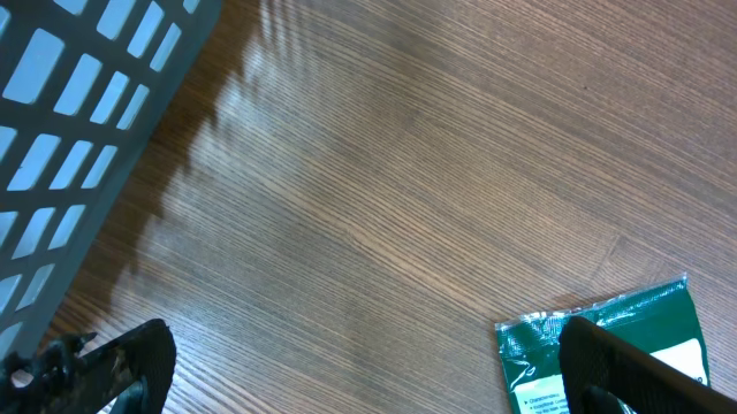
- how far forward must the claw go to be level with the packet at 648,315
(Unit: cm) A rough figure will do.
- ~12 cm
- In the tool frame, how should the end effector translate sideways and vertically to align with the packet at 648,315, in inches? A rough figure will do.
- 7 in right, 4 in down
